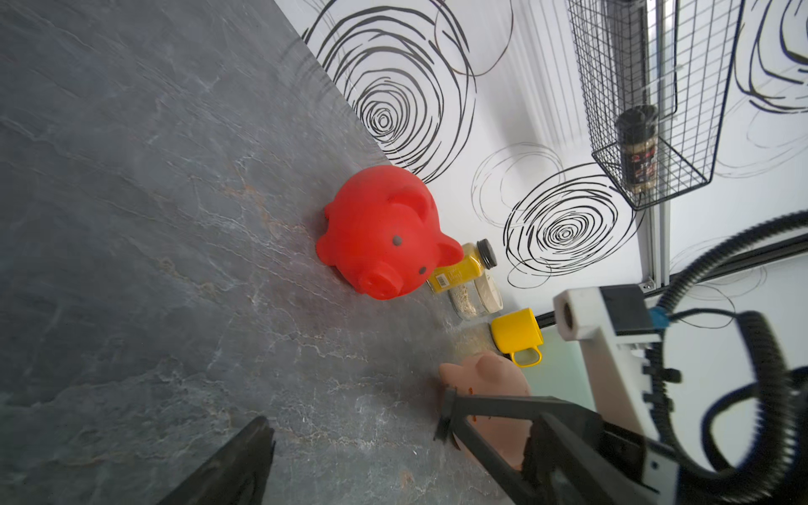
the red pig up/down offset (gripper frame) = 0.7 cm up
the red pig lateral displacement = 1.5 cm to the left
